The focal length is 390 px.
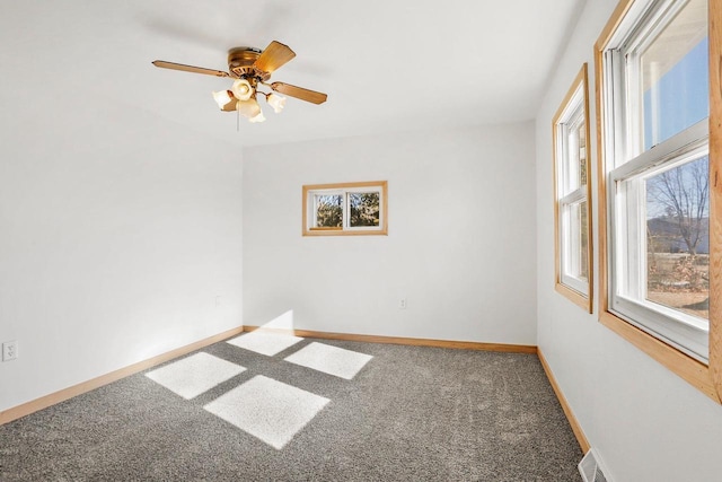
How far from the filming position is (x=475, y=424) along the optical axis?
228 cm

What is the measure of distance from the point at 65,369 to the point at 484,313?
354 cm

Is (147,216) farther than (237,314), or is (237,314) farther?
(237,314)

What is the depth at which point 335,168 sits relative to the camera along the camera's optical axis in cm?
436

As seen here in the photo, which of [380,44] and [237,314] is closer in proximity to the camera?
[380,44]

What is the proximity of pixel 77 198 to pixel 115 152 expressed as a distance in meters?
0.50

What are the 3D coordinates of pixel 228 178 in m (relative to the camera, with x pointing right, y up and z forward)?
(-1.53, 0.72, 4.45)

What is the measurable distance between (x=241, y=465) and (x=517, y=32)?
2713 millimetres

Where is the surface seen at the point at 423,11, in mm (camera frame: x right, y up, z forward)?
(320, 1172, 1975)

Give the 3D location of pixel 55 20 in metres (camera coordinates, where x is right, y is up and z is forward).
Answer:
(-1.60, 1.15, 2.02)

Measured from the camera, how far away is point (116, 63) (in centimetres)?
250

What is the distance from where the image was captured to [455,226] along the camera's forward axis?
3.95 metres

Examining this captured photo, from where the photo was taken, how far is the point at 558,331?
8.82ft

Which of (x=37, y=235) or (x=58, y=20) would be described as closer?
(x=58, y=20)

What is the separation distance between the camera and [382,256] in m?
4.18

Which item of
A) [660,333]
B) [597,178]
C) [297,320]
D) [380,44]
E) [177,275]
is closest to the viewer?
[660,333]

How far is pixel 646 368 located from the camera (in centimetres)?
125

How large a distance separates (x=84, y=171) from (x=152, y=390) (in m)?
1.72

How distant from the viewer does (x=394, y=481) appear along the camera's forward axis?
1749 millimetres

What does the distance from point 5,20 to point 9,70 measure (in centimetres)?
59

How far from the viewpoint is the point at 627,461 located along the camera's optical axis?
1.40 m

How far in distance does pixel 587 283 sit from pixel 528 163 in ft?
6.67

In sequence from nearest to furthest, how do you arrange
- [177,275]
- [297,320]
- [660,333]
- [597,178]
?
[660,333]
[597,178]
[177,275]
[297,320]
